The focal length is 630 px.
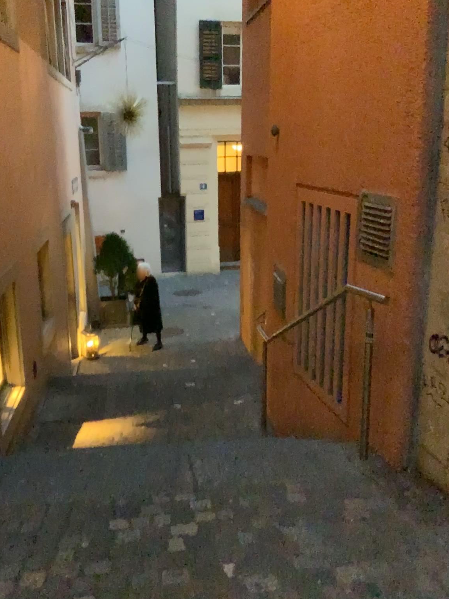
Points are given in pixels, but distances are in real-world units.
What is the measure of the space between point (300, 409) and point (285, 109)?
214cm

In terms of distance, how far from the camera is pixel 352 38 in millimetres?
3239

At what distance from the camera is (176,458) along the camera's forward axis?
3.24 meters

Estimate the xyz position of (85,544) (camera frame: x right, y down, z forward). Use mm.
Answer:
(-551, 970, 2478)

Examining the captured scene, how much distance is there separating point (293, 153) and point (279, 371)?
155cm

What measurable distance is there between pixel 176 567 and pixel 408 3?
248 centimetres

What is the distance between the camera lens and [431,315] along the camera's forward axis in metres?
2.91

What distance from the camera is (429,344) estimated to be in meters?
2.94

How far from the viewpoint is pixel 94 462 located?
325cm

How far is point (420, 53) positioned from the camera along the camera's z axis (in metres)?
2.64

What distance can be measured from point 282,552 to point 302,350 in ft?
6.73

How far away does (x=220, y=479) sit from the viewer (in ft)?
9.91

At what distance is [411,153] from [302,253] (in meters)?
1.48

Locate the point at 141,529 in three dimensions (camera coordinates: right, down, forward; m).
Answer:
(-0.34, 0.95, 2.58)

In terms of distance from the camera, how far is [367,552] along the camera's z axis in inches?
94.2

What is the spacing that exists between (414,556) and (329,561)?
0.32 meters

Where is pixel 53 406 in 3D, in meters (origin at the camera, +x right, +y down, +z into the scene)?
(-1.28, 0.80, 4.63)

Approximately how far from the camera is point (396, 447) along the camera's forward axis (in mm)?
3135
